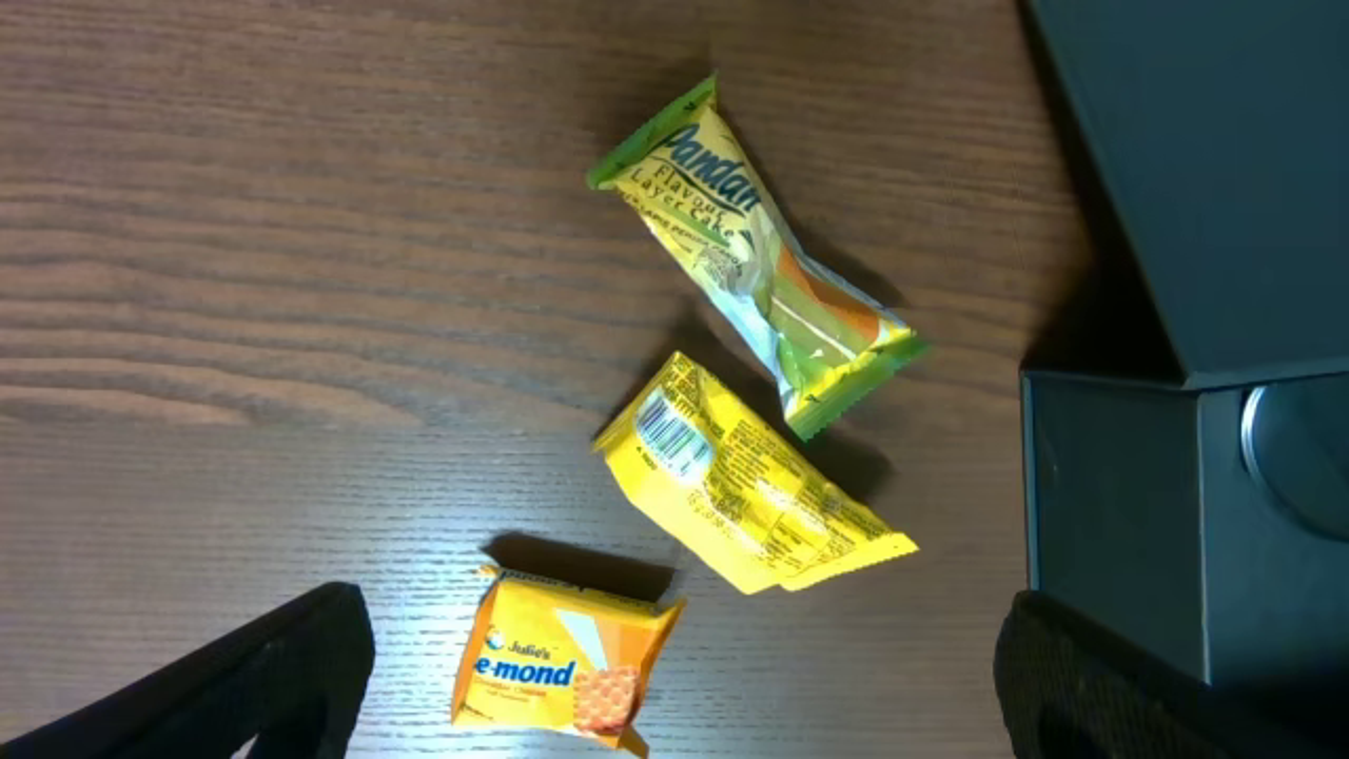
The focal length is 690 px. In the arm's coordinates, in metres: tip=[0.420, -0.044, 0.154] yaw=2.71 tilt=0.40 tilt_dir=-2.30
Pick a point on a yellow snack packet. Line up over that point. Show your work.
Yellow snack packet: at (713, 475)
Going straight down, the gripper lands at: (625, 450)
Gap right in the image: about 0.028 m
Gap up in the image: about -0.007 m
Image right, in the arm's axes = (cos(yaw), sin(yaw)) = (cos(2.71), sin(2.71)) = (-0.908, 0.418)
Image up, in the arm's axes = (-sin(yaw), cos(yaw)) = (-0.418, -0.908)
Move = gap right * image right + gap up * image up = 0.028 * (-0.908, 0.418) + (-0.007) * (-0.418, -0.908) = (-0.022, 0.018) m
New position = tip + move = (0.420, -0.044) + (-0.022, 0.018) = (0.398, -0.026) m
Length of the move = sqrt((-0.022)^2 + 0.018^2) = 0.028 m
Lined up already (within 0.02 m)? 0.028 >= 0.02, so no
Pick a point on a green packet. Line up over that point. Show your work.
Green packet: at (831, 344)
Going straight down, the gripper lands at: (625, 450)
Gap right in the image: about 0.068 m
Gap up in the image: about 0.037 m
Image right, in the arm's axes = (cos(yaw), sin(yaw)) = (cos(2.71), sin(2.71)) = (-0.908, 0.418)
Image up, in the arm's axes = (-sin(yaw), cos(yaw)) = (-0.418, -0.908)
Move = gap right * image right + gap up * image up = 0.068 * (-0.908, 0.418) + 0.037 * (-0.418, -0.908) = (-0.077, -0.005) m
New position = tip + move = (0.420, -0.044) + (-0.077, -0.005) = (0.343, -0.049) m
Length of the move = sqrt((-0.077)^2 + (-0.005)^2) = 0.077 m
Lined up already (within 0.02 m)? 0.077 >= 0.02, so no
